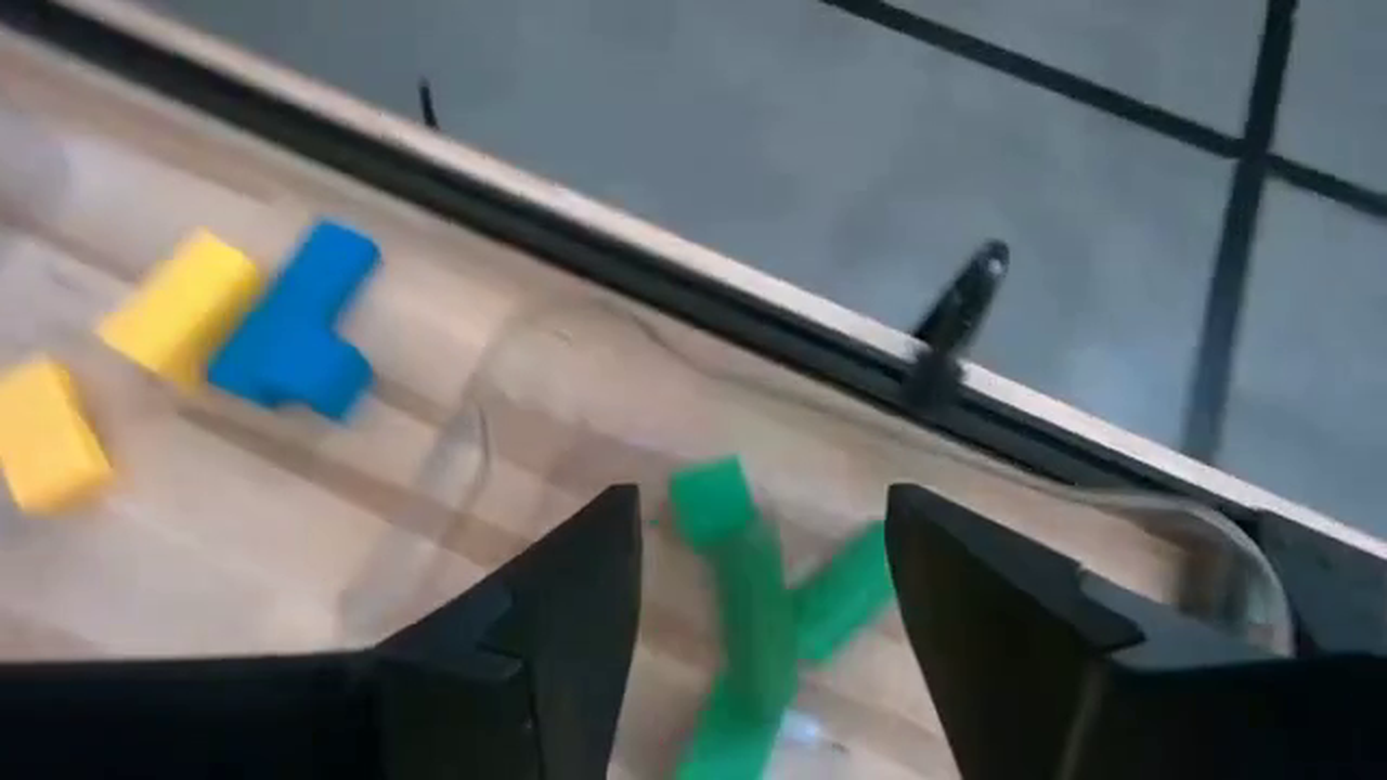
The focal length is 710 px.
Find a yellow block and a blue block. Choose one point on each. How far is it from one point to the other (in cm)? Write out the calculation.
Yellow block: pixel (176, 321), depth ≈ 29.6 cm
Blue block: pixel (287, 360), depth ≈ 29.4 cm
Difference in the image plane ≈ 5.2 cm
Depth difference = 29.6 - 29.4 = 0.2 cm
Total distance = √(difference in the image plane² + depth difference²) = √(5.2² + 0.2²) = 5.2 cm
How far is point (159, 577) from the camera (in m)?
0.286
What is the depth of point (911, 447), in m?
0.334
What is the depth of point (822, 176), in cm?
146.7
